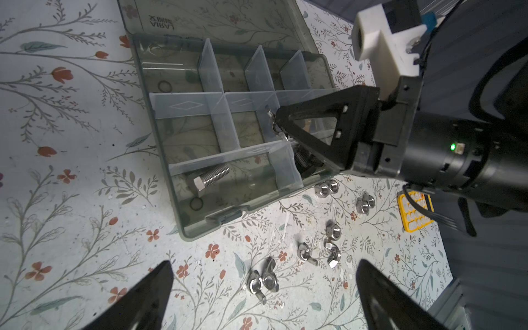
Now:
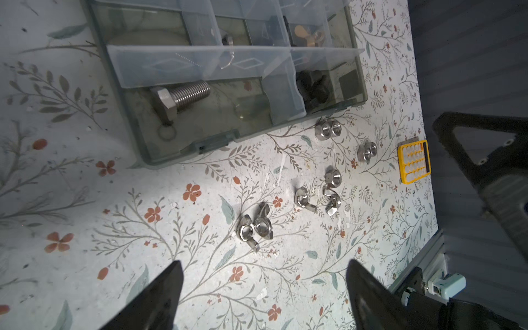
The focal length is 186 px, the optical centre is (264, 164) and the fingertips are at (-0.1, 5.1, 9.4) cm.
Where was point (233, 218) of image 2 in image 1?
[244, 272]
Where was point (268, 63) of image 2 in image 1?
[273, 146]
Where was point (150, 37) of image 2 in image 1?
[189, 135]
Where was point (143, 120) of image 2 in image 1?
[180, 196]
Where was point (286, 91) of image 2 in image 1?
[288, 167]
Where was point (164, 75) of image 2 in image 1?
[198, 166]
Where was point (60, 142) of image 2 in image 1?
[126, 218]
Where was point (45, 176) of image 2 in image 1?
[114, 244]
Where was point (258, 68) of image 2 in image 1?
[265, 149]
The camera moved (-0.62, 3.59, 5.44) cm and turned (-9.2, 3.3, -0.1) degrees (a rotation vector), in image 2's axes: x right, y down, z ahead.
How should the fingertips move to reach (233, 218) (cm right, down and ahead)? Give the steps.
In image 1: (244, 272)
Lens distortion: small, but non-square pixels can throw off triangulation
Estimated depth ≈ 20.2 cm
Right of the camera ≈ -3.4 cm
Down from the camera ≈ 5.5 cm
Offset = (right, down, depth) - fingertips = (-3.4, 5.5, 20.2) - (-0.1, 5.1, 9.4) = (-3.3, 0.4, 10.8) cm
Between the fingers? no
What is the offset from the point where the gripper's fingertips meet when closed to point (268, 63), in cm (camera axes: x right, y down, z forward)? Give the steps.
In image 1: (273, 146)
Lens distortion: small, but non-square pixels can throw off triangulation
Estimated depth ≈ 19.5 cm
Right of the camera ≈ 0.5 cm
Down from the camera ≈ -9.9 cm
Offset = (right, down, depth) - fingertips = (0.5, -9.9, 19.5) - (-0.1, 5.1, 9.4) = (0.6, -15.0, 10.1) cm
Between the fingers? no
